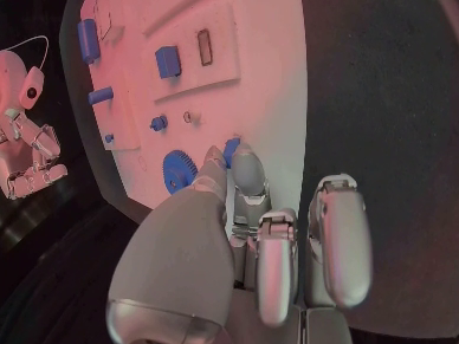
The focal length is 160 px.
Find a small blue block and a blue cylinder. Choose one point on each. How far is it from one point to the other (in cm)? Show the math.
Small blue block: at (168, 58), depth ≈ 11.8 cm
Blue cylinder: at (105, 93), depth ≈ 19.1 cm
Gap across the image ≈ 12.8 cm
Depth gap = 19.1 - 11.8 = 7.3 cm
Total distance = √(gap across the image² + depth gap²) = √(12.8² + 7.3²) = 14.7 cm
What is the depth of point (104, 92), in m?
0.19
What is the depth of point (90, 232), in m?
0.78
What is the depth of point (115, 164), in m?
0.35
